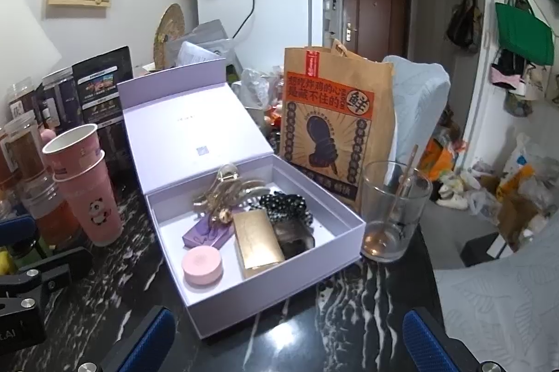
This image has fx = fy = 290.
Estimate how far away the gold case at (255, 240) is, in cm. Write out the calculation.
Actual span ≈ 4.6 cm
Edges: (237, 246), (275, 234)
Apparent span = sqrt((275 - 237)^2 + (246 - 234)^2) = 40 px
Distance = focal length * actual span / apparent span = 290 * 4.6 / 40 = 33.4 cm
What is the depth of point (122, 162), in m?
0.500
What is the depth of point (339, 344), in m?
0.272
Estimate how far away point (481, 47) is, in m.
1.248
